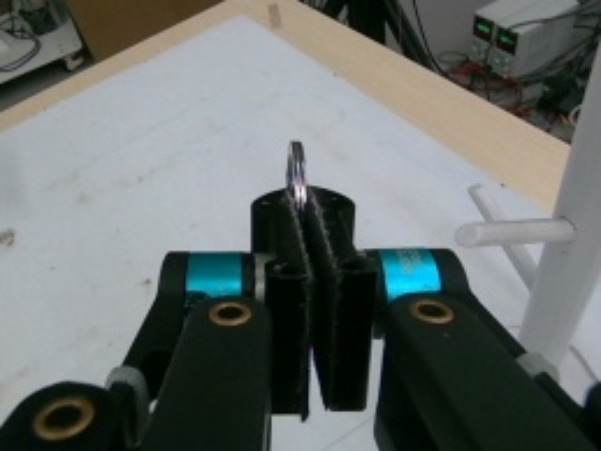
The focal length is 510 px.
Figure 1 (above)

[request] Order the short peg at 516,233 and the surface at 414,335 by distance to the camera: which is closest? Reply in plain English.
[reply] I'd say the surface at 414,335.
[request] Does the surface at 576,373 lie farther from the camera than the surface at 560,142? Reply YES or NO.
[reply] NO.
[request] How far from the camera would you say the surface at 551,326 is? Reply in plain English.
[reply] 216 mm.
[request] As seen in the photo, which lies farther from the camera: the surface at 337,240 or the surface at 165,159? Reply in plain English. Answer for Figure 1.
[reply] The surface at 165,159 is the farther one.
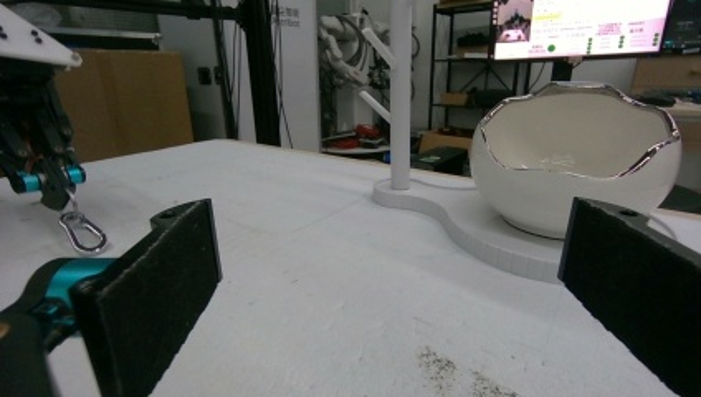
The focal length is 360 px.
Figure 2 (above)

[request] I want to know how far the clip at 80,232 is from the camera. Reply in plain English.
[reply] That's 305 mm.
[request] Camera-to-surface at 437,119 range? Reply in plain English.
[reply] 3371 mm.
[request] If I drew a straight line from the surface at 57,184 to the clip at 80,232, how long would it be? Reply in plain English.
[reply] Somewhere around 43 mm.
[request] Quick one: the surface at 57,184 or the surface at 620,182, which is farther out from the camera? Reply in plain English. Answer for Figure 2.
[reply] the surface at 57,184
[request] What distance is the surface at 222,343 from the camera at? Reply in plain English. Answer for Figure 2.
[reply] Around 188 mm.
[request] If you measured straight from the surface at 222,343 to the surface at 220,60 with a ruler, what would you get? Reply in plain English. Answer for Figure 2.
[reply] It's about 1963 mm.
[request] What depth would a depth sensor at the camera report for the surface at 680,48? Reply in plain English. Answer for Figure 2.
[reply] The depth is 1271 mm.
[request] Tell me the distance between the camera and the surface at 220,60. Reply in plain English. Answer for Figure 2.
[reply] Its depth is about 1875 mm.
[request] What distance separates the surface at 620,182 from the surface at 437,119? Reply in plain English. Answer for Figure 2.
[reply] ~3306 mm
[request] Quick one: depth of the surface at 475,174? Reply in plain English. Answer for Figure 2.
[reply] It's roughly 274 mm from the lens.
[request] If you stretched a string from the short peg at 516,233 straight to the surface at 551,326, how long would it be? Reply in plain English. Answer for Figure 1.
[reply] roughly 82 mm
